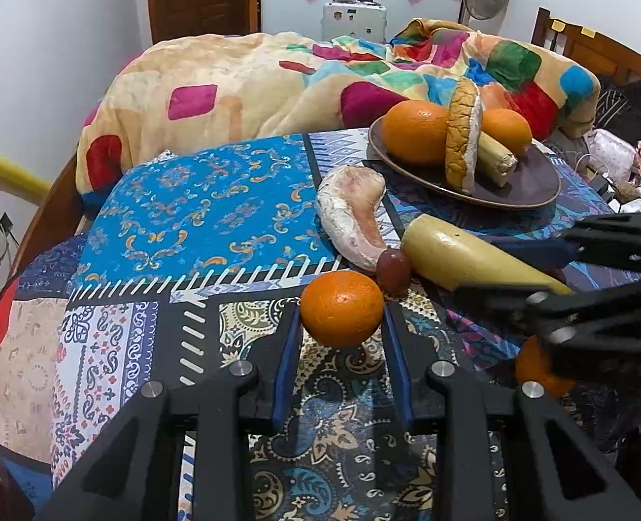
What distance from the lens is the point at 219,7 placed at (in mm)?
1694

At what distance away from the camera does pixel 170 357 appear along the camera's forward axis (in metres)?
0.14

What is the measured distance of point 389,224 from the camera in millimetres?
209

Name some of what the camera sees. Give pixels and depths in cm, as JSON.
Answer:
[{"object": "small orange", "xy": [341, 309], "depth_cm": 10.7}, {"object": "patterned cloth", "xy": [195, 213], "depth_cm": 22.1}]

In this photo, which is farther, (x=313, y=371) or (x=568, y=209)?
(x=568, y=209)

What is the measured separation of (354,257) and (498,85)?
667 mm

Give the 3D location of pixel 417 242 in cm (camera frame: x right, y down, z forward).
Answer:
(5.4, -0.9, 16.1)

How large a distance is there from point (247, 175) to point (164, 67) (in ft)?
1.60

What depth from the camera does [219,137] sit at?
0.43 meters

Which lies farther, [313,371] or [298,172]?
[298,172]

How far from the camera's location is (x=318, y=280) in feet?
0.39

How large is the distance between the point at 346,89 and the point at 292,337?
444mm

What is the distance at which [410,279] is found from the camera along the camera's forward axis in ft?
0.53

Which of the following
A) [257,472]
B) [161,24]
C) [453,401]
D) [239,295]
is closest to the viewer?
[453,401]

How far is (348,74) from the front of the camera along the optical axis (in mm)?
441

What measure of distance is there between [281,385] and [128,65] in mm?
808

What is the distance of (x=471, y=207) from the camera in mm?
217

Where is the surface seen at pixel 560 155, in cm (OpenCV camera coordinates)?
(60.4, -25.3, 55.0)
